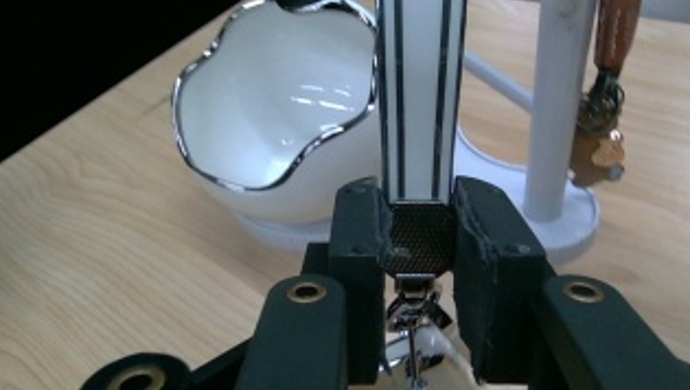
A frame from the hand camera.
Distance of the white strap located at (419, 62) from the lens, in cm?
Roughly 8.4 cm.

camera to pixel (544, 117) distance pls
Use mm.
Roughly 200 mm.

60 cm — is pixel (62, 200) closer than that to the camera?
Yes.

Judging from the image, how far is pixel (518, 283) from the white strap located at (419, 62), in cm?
Roughly 4.1 cm.

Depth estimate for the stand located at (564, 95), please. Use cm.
Roughly 18.8 cm.

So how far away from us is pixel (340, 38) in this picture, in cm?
Roughly 26.3 cm.

